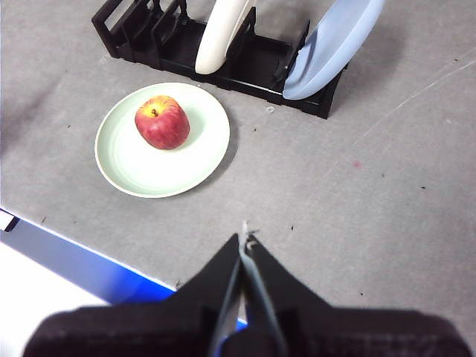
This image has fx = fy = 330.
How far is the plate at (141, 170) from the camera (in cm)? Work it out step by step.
True size: about 19.9 cm
Opposite edges: (100, 171), (223, 109)
Apparent size = sqrt((223 - 100)^2 + (171 - 109)^2) = 138 px
Depth = focal length * true size / apparent size = 330 * 19.9 / 138 = 47.6 cm
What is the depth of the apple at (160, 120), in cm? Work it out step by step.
True size: about 7.4 cm
Opposite edges: (146, 102), (179, 145)
Apparent size = sqrt((179 - 146)^2 + (145 - 102)^2) = 54 px
Depth = focal length * true size / apparent size = 330 * 7.4 / 54 = 45.2 cm
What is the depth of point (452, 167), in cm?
46.6
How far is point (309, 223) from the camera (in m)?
0.447
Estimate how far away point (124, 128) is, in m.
0.520
